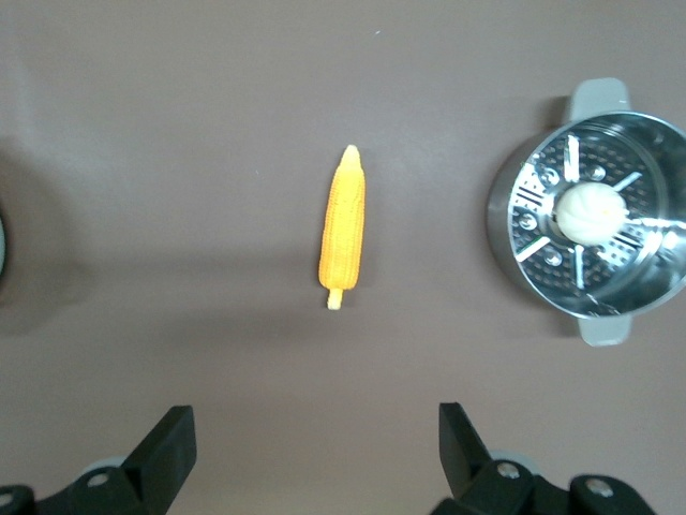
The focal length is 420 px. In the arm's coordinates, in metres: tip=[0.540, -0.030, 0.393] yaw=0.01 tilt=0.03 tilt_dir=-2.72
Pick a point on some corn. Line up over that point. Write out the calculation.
Corn: at (346, 226)
Where the gripper would land: (341, 271)
Offset right in the image ~ 0.007 m
Offset up in the image ~ 0.055 m
Image right, in the arm's axes = (cos(yaw), sin(yaw)) = (cos(0.01), sin(0.01)) = (1.000, 0.010)
Image up, in the arm's axes = (-sin(yaw), cos(yaw)) = (-0.010, 1.000)
Move = offset right * image right + offset up * image up = 0.007 * (1.000, 0.010) + 0.055 * (-0.010, 1.000) = (0.006, 0.055) m
Goal = tip + move = (0.540, -0.030) + (0.006, 0.055) = (0.546, 0.025) m
Length of the move = sqrt(0.006**2 + 0.055**2) = 0.055 m
Lined up before the move (within 0.02 m)? 0.055 >= 0.02, so no
